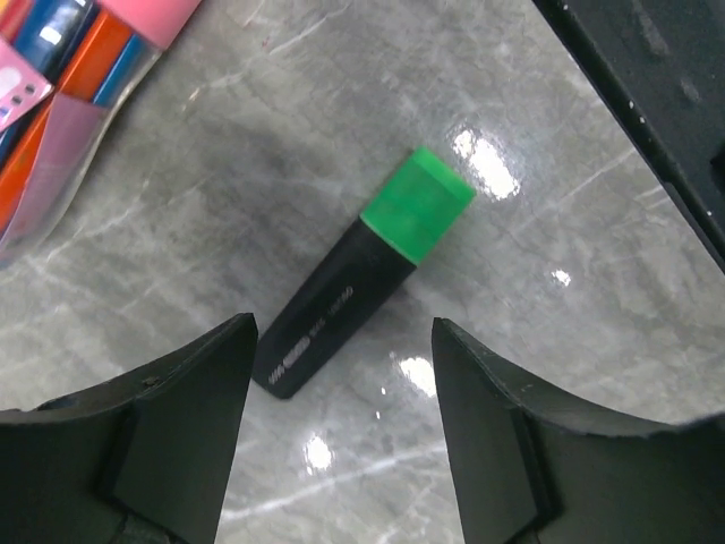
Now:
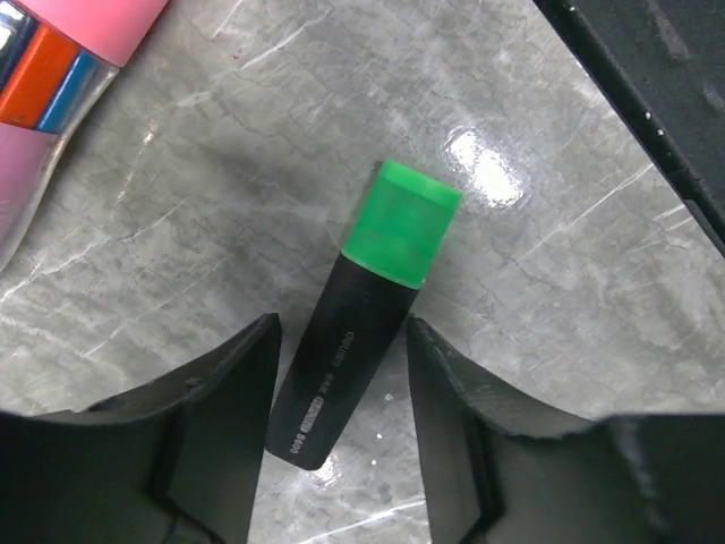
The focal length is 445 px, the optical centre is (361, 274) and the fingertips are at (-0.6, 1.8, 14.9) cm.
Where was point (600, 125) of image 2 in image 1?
[589, 112]
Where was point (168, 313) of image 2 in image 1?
[195, 274]
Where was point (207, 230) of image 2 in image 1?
[234, 200]
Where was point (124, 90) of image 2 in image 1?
[163, 72]
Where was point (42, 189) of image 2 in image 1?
[90, 158]
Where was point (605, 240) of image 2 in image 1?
[591, 217]
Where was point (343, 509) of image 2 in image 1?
[349, 457]
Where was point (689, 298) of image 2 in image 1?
[665, 271]
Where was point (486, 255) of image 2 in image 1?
[484, 227]
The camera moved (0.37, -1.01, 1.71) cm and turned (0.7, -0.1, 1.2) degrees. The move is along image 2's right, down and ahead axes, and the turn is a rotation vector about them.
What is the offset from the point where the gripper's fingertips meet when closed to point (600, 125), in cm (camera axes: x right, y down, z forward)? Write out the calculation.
Same point in image 1: (589, 112)
Lens distortion: small, but the point shifts too little to triangulate reliably
Depth by eye ≈ 14.0 cm
Right of the camera = (x − centre x) × depth ÷ focal length = (600 − 361) × 14.0 ÷ 445 = 7.5 cm
Down from the camera = (y − centre y) × depth ÷ focal length = (125 − 274) × 14.0 ÷ 445 = -4.7 cm
Offset = (right, down, depth) − fingertips = (7.5, -4.7, 14.0) − (-0.6, 1.8, 14.9) = (8.1, -6.5, -0.9) cm
If I closed now, would that point be between the fingertips? no
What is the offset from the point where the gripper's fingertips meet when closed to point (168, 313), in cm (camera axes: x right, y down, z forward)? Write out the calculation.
Same point in image 1: (195, 274)
Lens distortion: small
With the camera's turn undone = (195, 274) rotated by (-0.7, 0.1, -1.2) degrees = (196, 283)
Disparity in y = 283 − 313 = -30 px
Pixels from centre = 283 − 274 = 9 px
Depth = (focal length × move down − pixels from centre × move ahead) ÷ disparity = (445 × (-1.01) − 9 × 1.71) ÷ (-30) = (-449.45 − 15.39) ÷ (-30) = -464.84 ÷ (-30) = 15.5 cm
Right of the camera = (x − centre x) × depth ÷ focal length = (168 − 361) × 15.5 ÷ 445 = -6.7 cm
Down from the camera = (y − centre y) × depth ÷ focal length = (313 − 274) × 15.5 ÷ 445 = 1.4 cm
Offset = (right, down, depth) − fingertips = (-6.7, 1.4, 15.5) − (-0.6, 1.8, 14.9) = (-6.1, -0.4, 0.6) cm
If I closed now, would that point be between the fingertips? no
